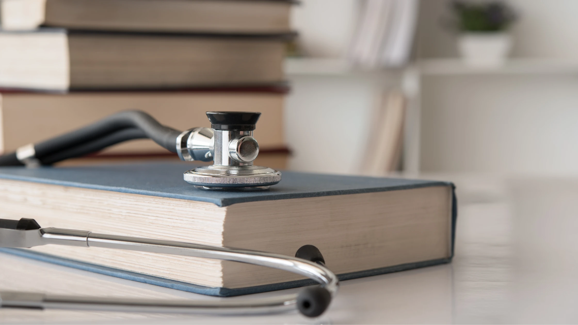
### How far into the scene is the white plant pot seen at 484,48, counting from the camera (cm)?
approximately 219 centimetres

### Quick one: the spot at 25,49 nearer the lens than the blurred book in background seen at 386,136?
yep

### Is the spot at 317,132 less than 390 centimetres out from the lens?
yep

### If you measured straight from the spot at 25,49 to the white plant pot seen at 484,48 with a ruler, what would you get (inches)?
approximately 45 inches

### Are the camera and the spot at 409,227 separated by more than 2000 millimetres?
nope

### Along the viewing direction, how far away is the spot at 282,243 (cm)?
approximately 105 centimetres

